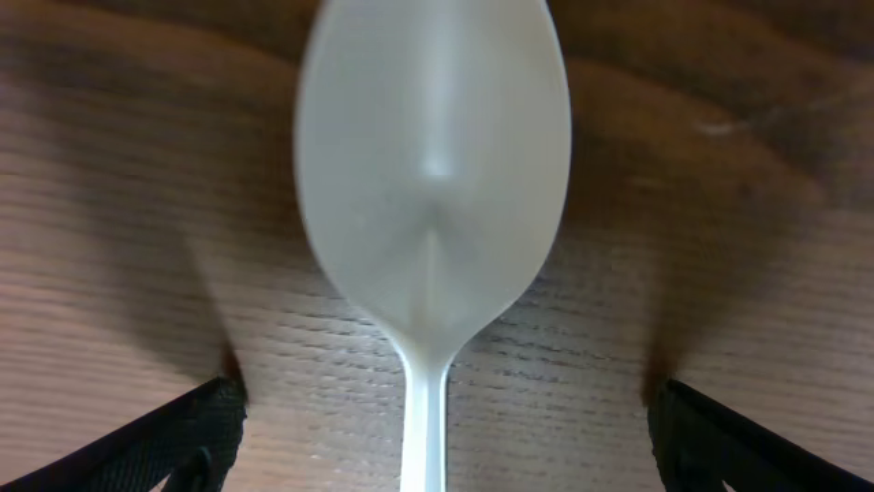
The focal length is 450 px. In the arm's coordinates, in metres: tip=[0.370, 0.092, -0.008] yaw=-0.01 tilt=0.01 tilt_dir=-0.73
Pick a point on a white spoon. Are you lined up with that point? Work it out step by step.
White spoon: pixel (432, 141)
Spot straight below the gripper: (436, 399)
Gap right in the picture ≈ -0.001 m
Gap up in the picture ≈ 0.057 m
Picture right, in the arm's axes = (cos(yaw), sin(yaw)) = (cos(-0.01), sin(-0.01)) = (1.000, -0.010)
Picture up, in the arm's axes = (-sin(yaw), cos(yaw)) = (0.010, 1.000)
Move = gap right * picture right + gap up * picture up = -0.001 * (1.000, -0.010) + 0.057 * (0.010, 1.000) = (0.000, 0.057) m
Target = tip + move = (0.370, 0.092) + (0.000, 0.057) = (0.370, 0.149) m
Distance to move = sqrt(0.000^2 + 0.057^2) = 0.057 m
Lined up (within 0.02 m)? 0.057 >= 0.02, so no
